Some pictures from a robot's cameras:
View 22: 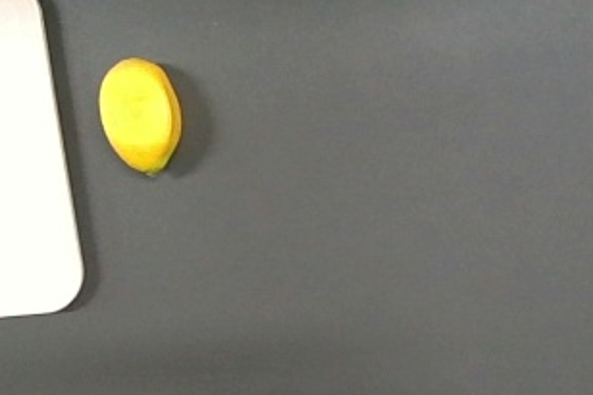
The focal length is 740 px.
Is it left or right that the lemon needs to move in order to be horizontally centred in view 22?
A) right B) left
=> A)
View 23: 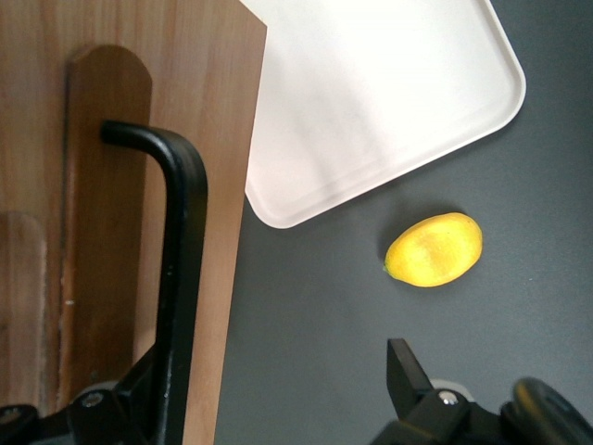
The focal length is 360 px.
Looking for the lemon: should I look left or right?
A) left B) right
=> B)
